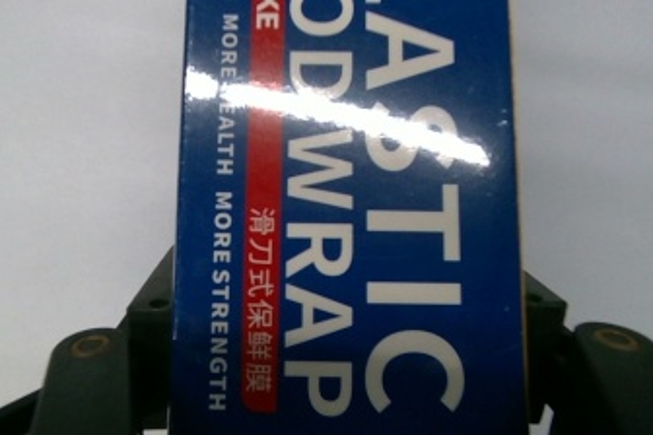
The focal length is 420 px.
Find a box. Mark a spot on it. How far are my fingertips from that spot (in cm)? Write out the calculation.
Where the fingertips would meet: at (324, 257), depth ≈ 11.2 cm
Box: at (346, 342), depth ≈ 6.8 cm
Ahead = object depth - fingertip depth = 6.8 - 11.2 = -4.4 cm
Right of the fingertips ≈ 0.0 cm
Down from the fingertips ≈ 1.1 cm
Straight-line distance = √(ahead² + right² + down²) = √((-4.4)² + 0.0² + 1.1²) = 4.5 cm
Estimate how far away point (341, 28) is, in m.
0.074
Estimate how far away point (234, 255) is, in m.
0.070
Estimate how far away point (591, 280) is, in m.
0.159
